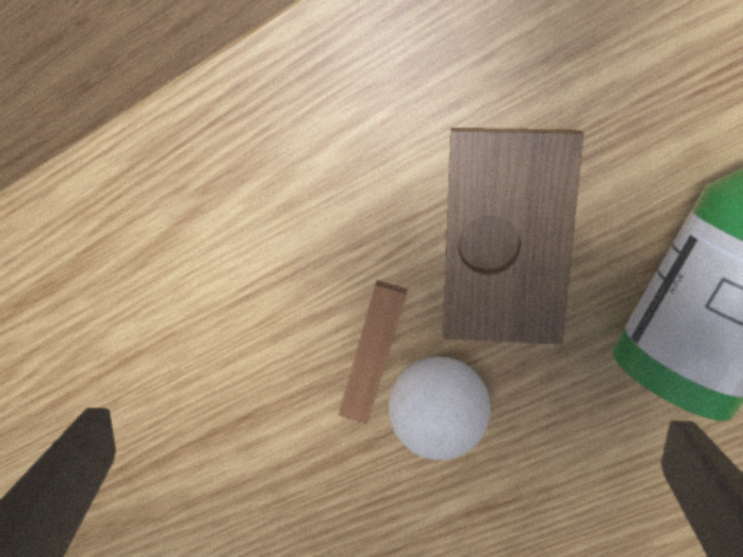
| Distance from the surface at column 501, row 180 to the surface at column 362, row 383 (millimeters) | 144 millimeters |
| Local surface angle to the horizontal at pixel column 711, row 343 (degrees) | 16° |
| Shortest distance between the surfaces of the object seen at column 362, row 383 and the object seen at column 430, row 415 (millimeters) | 12 millimeters |
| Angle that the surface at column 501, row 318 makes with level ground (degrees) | 0° |
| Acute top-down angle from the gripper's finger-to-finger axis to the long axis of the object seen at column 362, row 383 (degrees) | 76° |
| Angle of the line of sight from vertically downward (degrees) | 21° |
